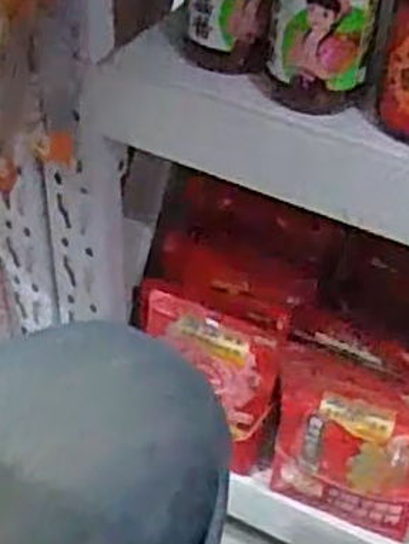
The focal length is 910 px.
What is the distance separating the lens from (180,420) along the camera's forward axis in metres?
0.42

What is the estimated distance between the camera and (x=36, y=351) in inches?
17.56

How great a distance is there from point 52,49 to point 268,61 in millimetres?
140

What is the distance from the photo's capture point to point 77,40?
574 mm

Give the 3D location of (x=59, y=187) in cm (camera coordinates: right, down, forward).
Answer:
(-10.2, -6.0, 64.4)

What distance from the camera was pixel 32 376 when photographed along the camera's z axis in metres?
0.43

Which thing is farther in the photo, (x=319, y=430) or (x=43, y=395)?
(x=319, y=430)

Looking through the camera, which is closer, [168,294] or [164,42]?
[164,42]

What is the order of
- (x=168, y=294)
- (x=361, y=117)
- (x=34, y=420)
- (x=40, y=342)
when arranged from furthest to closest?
(x=168, y=294) > (x=361, y=117) > (x=40, y=342) > (x=34, y=420)

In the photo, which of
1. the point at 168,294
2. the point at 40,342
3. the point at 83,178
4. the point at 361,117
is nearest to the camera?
the point at 40,342

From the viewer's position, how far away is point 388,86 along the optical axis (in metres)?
0.49

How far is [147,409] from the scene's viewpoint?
0.41m

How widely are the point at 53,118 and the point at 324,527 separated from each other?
0.39m

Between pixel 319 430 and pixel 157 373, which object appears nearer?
pixel 157 373

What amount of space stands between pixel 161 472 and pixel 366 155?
22.2 centimetres

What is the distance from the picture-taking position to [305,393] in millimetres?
679

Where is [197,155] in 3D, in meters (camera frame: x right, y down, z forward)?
(-0.004, -0.072, 0.565)

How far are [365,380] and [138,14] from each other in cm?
34.1

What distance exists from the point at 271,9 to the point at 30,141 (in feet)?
0.60

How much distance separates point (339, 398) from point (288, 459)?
10.2 cm

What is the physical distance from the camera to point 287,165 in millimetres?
536

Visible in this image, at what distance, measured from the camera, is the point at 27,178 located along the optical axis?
65.4 cm

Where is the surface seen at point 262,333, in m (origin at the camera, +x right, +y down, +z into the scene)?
(0.045, 0.048, 0.709)
